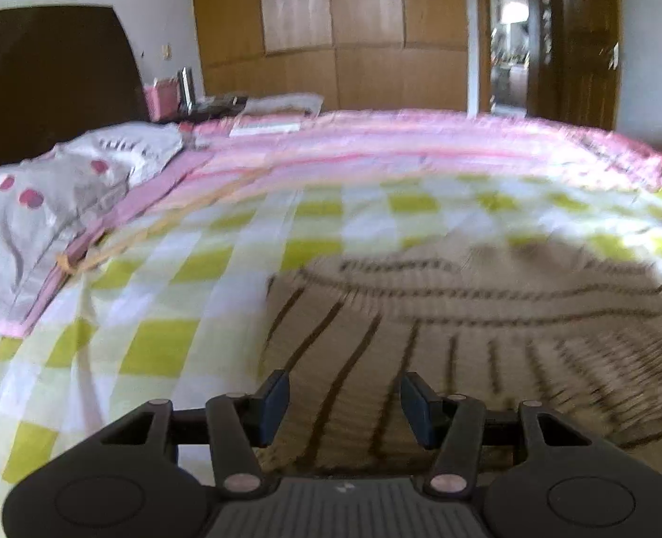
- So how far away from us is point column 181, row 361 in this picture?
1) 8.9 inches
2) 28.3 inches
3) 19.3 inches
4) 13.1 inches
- 1
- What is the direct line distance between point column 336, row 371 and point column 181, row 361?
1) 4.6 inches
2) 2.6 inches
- 1
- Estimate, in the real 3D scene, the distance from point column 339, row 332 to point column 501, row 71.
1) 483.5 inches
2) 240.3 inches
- 2
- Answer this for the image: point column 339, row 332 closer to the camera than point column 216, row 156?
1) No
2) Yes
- 2
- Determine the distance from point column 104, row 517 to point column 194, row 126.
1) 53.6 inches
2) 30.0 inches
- 1
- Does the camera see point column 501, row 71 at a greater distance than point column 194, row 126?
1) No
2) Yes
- 2
